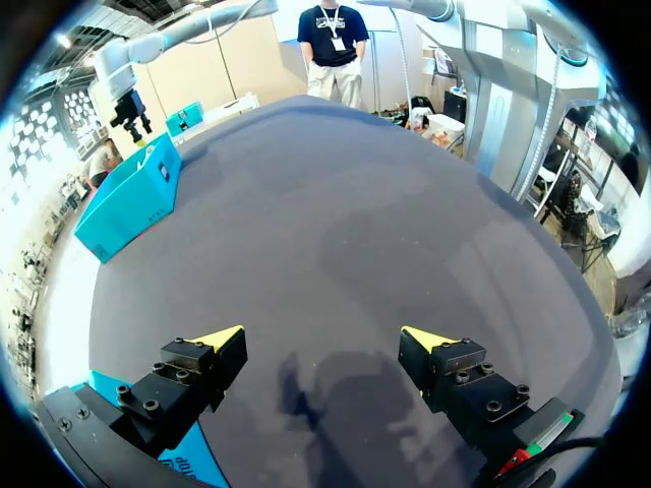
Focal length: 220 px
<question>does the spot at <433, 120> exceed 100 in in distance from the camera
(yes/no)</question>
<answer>no</answer>
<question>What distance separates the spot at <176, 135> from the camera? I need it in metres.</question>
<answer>1.199 m</answer>
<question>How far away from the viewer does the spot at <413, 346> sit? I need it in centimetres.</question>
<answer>9.0 cm</answer>
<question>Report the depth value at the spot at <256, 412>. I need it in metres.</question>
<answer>0.173 m</answer>
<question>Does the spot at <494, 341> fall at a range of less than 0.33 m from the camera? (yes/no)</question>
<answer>yes</answer>
